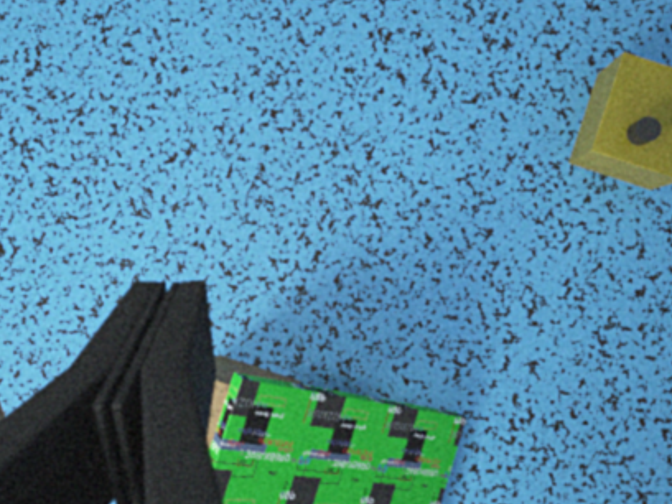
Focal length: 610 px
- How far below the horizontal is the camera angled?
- 87°
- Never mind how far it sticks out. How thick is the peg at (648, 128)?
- 1.4 cm
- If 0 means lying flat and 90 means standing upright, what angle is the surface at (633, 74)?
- 0°
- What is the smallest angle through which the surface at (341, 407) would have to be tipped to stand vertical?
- 55°
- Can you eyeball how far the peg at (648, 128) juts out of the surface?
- 1.2 cm
